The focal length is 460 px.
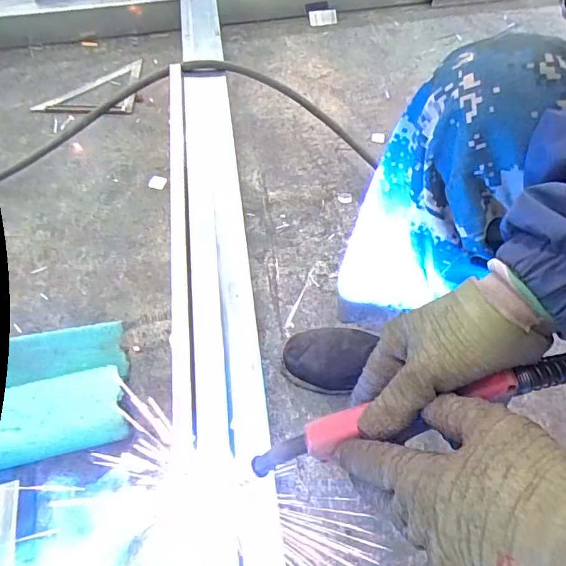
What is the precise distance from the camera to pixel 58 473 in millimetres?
606

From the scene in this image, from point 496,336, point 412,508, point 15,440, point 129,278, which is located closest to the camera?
point 412,508

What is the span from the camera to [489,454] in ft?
0.74

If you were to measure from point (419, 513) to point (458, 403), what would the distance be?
0.07m

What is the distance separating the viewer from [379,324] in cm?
59.0

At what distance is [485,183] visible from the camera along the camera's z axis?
36.3 centimetres

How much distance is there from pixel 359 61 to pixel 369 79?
6.6cm

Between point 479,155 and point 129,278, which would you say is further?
point 129,278

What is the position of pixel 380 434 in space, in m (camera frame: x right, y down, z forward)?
(0.065, 0.100, 0.306)

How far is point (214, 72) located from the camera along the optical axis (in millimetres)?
832

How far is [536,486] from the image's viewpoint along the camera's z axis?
0.21 meters

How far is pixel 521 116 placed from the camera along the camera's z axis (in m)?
0.32

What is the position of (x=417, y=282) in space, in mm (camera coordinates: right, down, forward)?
(157, 0, 540)

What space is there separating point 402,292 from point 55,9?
100.3 centimetres

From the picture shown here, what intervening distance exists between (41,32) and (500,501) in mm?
1256

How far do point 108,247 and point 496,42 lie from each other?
0.66 metres

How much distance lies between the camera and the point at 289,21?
1214mm

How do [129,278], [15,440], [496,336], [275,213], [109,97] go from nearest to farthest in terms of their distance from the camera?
[496,336], [15,440], [129,278], [275,213], [109,97]

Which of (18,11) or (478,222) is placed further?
(18,11)

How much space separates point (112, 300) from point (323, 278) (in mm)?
353

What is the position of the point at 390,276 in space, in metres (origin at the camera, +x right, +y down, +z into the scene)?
(0.125, -0.008, 0.535)

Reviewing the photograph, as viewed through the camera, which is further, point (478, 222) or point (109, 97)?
point (109, 97)

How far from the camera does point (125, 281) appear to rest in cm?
76.8
